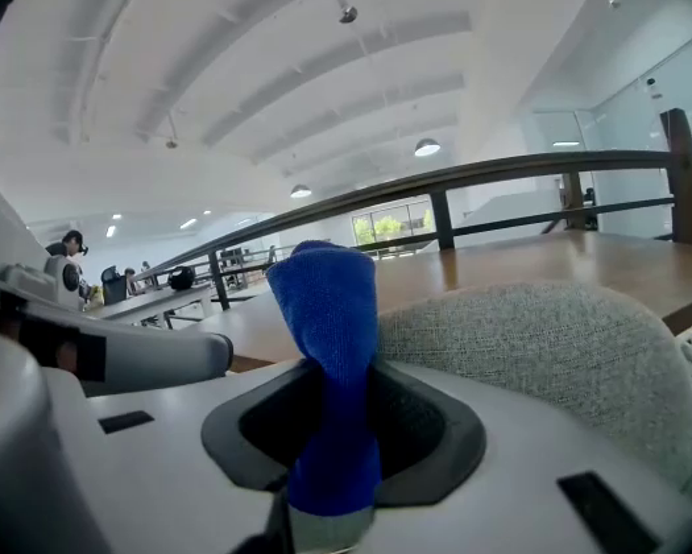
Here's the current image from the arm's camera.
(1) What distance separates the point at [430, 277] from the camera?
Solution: 0.369 metres
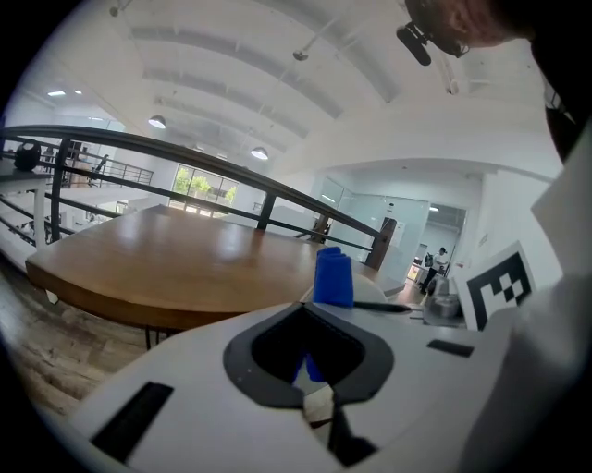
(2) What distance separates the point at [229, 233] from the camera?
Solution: 0.466 metres
